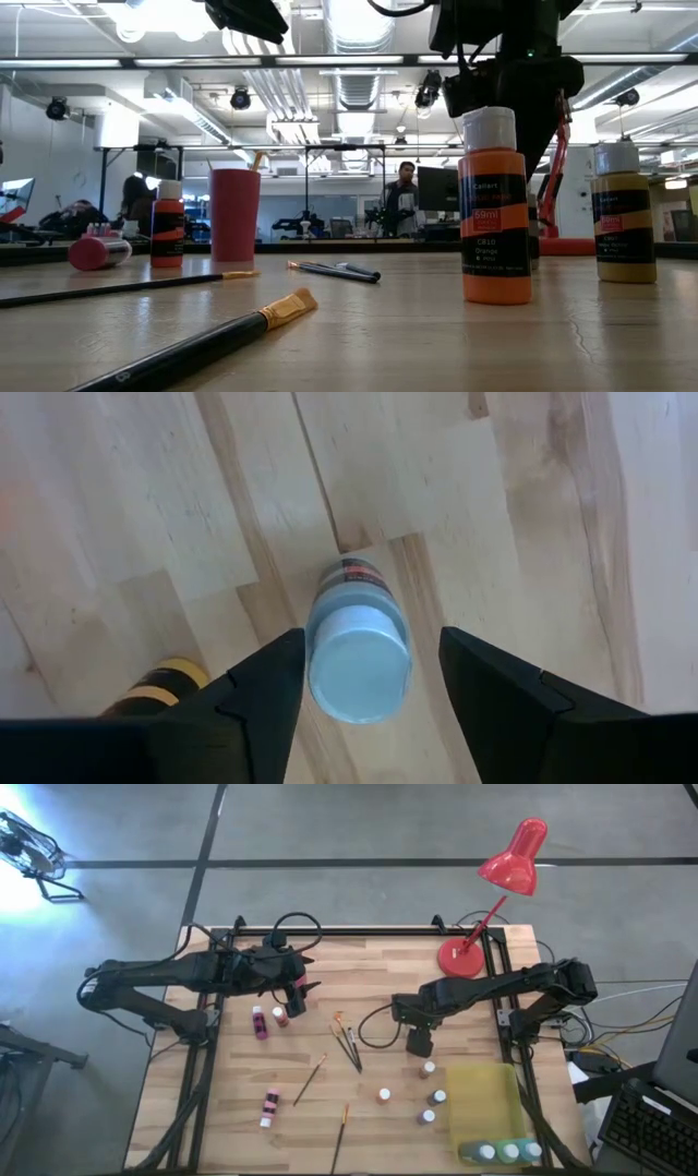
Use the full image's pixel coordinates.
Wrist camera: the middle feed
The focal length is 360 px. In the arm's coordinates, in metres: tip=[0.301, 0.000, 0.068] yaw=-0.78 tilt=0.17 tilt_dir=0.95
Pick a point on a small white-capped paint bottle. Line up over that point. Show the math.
Small white-capped paint bottle: pixel (358, 650)
Spot straight below the gripper: (381, 645)
Gap right in the image ≈ -0.008 m
Gap up in the image ≈ 0.006 m
Image right, in the arm's axes = (cos(yaw), sin(yaw)) = (cos(-0.78), sin(-0.78)) = (0.711, -0.703)
Image up, in the arm's axes = (-sin(yaw), cos(yaw)) = (0.703, 0.711)
Move = gap right × image right + gap up × image up = -0.008 × (0.711, -0.703) + 0.006 × (0.703, 0.711) = (-0.001, 0.010) m
Target = tip + move = (0.301, 0.000) + (-0.001, 0.010) = (0.300, 0.010) m
Length of the move = √((-0.001)² + 0.010²) = 0.010 m
Lined up to begin with (within 0.02 m)? 0.010 < 0.02, so yes
